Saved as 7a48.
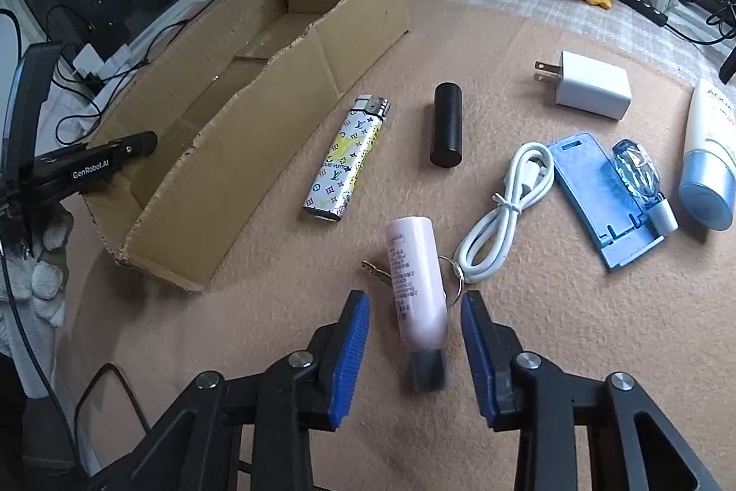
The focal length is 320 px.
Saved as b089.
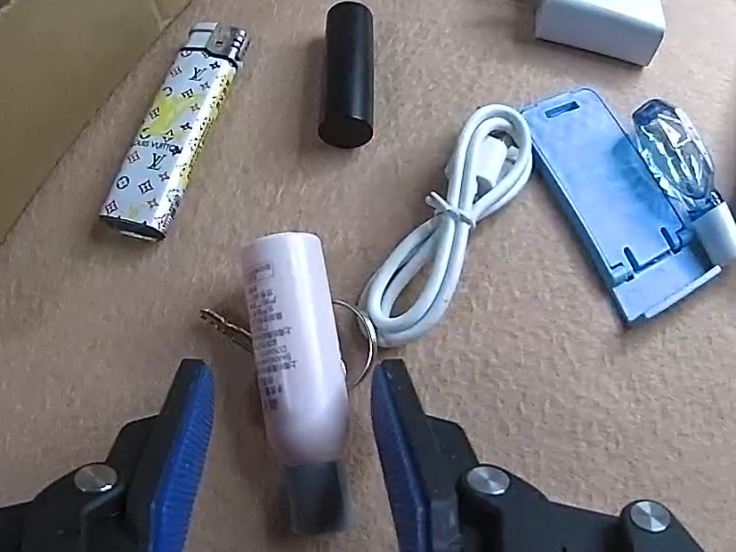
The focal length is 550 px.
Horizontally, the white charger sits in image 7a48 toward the right.
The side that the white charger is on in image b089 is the right.
